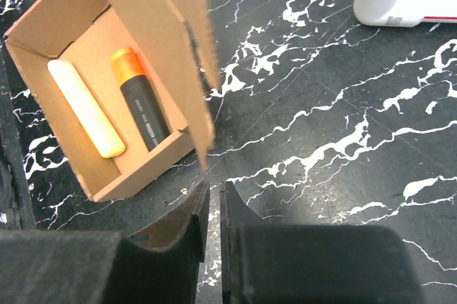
[request] If the camera pans steadily, which direction, left or right, keeps the pale yellow handle at pixel (99, 128) in view the longest?
[reply] left
[request] The marker at pixel (136, 88) would linger in the frame longest under a pan in which direction, right or left?
[reply] left
[request] If I pad the canvas so the pale yellow handle at pixel (99, 128) ends up centred, which side needs the extra padding, left or right?
[reply] left
